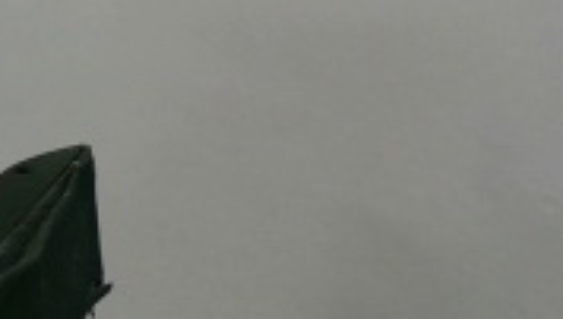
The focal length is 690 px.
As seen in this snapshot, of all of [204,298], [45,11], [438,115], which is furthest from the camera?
[45,11]

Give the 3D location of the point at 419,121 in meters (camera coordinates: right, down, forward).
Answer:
(0.036, -0.010, 0.178)

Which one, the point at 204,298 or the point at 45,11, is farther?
the point at 45,11

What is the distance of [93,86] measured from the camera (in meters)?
0.187

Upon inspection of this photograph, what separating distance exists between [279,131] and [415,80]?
40mm

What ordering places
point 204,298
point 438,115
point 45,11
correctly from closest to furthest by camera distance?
1. point 204,298
2. point 438,115
3. point 45,11

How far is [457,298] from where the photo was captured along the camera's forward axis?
0.153 metres

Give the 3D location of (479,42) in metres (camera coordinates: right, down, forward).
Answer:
(0.055, -0.033, 0.191)

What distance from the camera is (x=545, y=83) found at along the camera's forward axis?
0.599ft

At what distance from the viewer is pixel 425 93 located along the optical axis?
0.182 meters

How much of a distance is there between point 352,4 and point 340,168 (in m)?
0.056

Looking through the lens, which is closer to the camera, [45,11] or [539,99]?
[539,99]

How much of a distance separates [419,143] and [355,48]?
0.115ft

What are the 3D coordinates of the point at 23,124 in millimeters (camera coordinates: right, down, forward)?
(-67, -9, 181)

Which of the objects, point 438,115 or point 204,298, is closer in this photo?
point 204,298

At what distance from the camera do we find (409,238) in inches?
6.34

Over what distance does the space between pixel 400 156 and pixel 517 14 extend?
0.061m

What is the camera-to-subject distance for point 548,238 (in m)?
0.160

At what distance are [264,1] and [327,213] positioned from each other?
0.235 feet

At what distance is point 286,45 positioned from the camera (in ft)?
0.632

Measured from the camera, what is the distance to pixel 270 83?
0.610 feet

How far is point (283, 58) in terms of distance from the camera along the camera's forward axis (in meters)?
0.191

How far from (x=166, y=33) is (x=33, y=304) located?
0.437 feet
